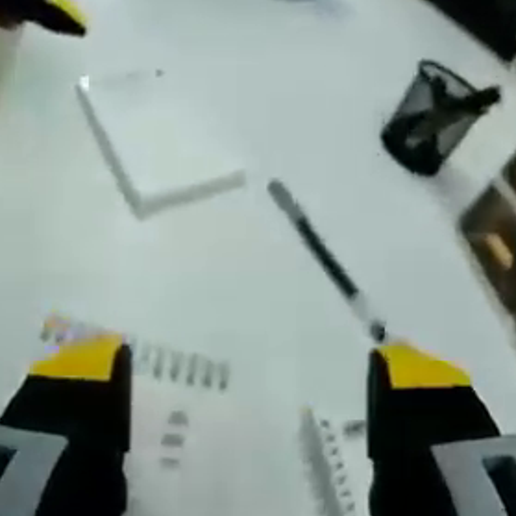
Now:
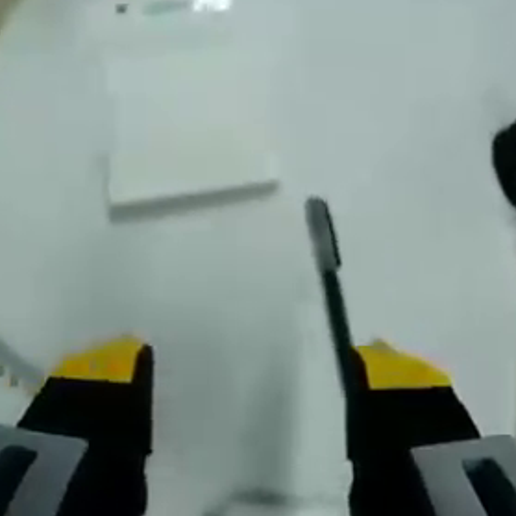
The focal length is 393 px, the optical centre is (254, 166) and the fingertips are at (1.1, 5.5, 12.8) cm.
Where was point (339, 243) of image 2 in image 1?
[302, 205]
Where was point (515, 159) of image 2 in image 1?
[401, 138]
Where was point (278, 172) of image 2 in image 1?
[245, 163]
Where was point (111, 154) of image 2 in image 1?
[126, 163]
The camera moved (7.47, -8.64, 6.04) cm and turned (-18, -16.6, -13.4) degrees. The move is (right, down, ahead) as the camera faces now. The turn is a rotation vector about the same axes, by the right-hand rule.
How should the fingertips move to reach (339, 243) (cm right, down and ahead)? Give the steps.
In image 1: (302, 205)
Lens distortion: small
With the camera's turn undone = (302, 205) rotated by (18, 16.6, 13.4) degrees = (430, 104)
Parallax in y = 104 - 243 = -139 px
Pixels from centre = 104 - 166 = -62 px
Depth = (focal length * move down - pixels from centre * move ahead) / parallax = (393 * (-8.64) - (-62) * 6.04) / (-139) = (-3395.52 - (-374.48)) / (-139) = -3021.04 / (-139) = 21.7 cm
Right of the camera ~ 4.9 cm
Down from the camera ~ 4.4 cm
Offset = (right, down, depth) - fingertips = (4.9, 4.4, 21.7) - (1.1, 5.5, 12.8) = (3.8, -1.1, 8.9) cm
Between the fingers? no
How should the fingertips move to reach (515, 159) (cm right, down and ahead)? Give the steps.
In image 1: (401, 138)
Lens distortion: large, but it has little effect on this depth
With the camera's turn undone = (401, 138) rotated by (18, 16.6, 13.4) degrees = (588, 51)
Parallax in y = 51 - 159 = -108 px
Pixels from centre = 51 - 166 = -115 px
Depth = (focal length * move down - pixels from centre * move ahead) / parallax = (393 * (-8.64) - (-115) * 6.04) / (-108) = (-3395.52 - (-694.6)) / (-108) = -2700.92 / (-108) = 25.0 cm
Right of the camera ~ 19.7 cm
Down from the camera ~ -0.5 cm
Offset = (right, down, depth) - fingertips = (19.7, -0.5, 25.0) - (1.1, 5.5, 12.8) = (18.6, -6.0, 12.2) cm
Between the fingers? no
